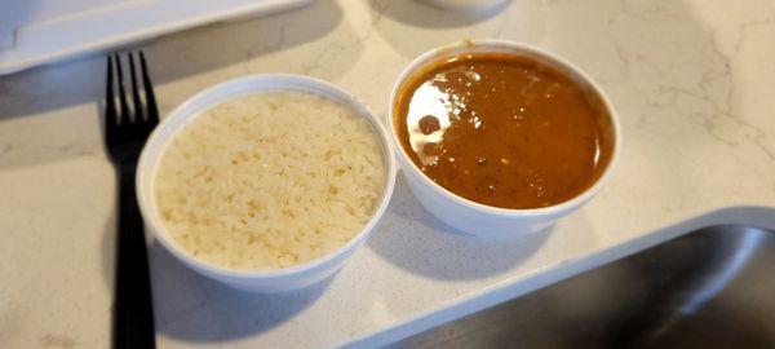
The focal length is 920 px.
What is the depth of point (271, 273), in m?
0.37
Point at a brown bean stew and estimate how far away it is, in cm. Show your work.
Location: (504, 128)
Opposite edges: (395, 107), (610, 151)
Apparent size = √((610 − 395)² + (151 − 107)²) = 219 px
True size ≈ 10.4 cm
Depth = focal length × true size / apparent size = 920 × 10.4 / 219 = 43.7 cm
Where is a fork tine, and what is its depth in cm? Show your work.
Location: (110, 104)
Opposite edges: (109, 56), (111, 138)
Apparent size = √((111 − 109)² + (138 − 56)²) = 82 px
True size ≈ 4.1 cm
Depth = focal length × true size / apparent size = 920 × 4.1 / 82 = 46.0 cm
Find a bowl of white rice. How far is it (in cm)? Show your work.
Location: (266, 181)
Opposite edges: (140, 199), (393, 163)
Apparent size = √((393 − 140)² + (199 − 163)²) = 256 px
True size ≈ 11.4 cm
Depth = focal length × true size / apparent size = 920 × 11.4 / 256 = 41.0 cm
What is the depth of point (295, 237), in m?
0.39
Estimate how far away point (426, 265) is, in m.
0.43
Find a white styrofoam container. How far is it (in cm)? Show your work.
Location: (196, 110)
Opposite edges: (140, 157), (382, 208)
Apparent size = √((382 − 140)² + (208 − 157)²) = 247 px
True size ≈ 10.9 cm
Depth = focal length × true size / apparent size = 920 × 10.9 / 247 = 40.6 cm
